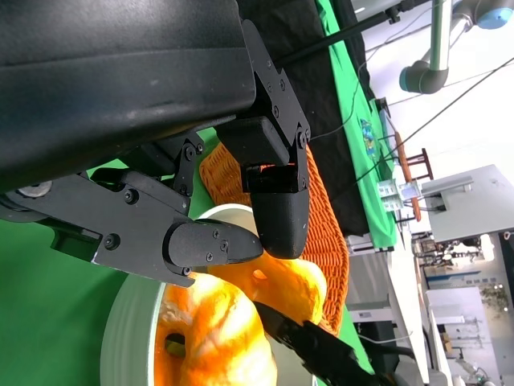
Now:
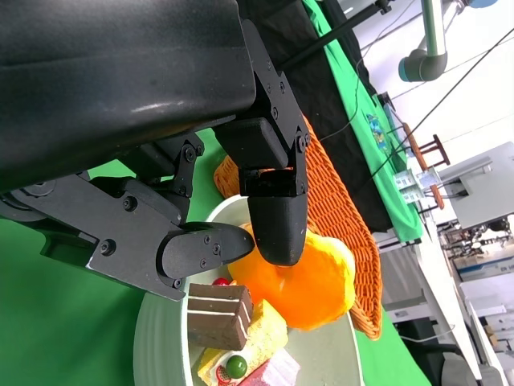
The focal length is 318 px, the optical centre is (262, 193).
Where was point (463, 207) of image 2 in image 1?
[439, 221]
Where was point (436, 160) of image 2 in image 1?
[420, 173]
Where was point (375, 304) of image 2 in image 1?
[337, 308]
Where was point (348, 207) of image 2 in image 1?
[326, 212]
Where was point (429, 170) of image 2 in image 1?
[412, 183]
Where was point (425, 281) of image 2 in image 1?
[391, 286]
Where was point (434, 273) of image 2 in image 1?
[402, 280]
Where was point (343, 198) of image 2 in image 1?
[323, 202]
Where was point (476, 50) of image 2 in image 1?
[477, 70]
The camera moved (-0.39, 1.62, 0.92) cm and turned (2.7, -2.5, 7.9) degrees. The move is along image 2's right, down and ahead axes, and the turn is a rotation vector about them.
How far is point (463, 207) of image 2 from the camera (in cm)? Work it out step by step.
In image 1: (439, 221)
Lens distortion: small
With the camera's turn undone = (439, 221) rotated by (-2.7, 2.5, -7.9) degrees = (462, 211)
Disparity in y = 211 - 207 = 4 px, too small to triangulate
Depth ≈ 129.7 cm
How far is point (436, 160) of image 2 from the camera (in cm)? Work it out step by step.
In image 1: (420, 173)
Lens distortion: small
With the camera's turn undone = (420, 173) rotated by (-2.7, 2.5, -7.9) degrees = (434, 165)
Disparity in y = 165 - 160 = 5 px, too small to triangulate
Depth ≈ 132.6 cm
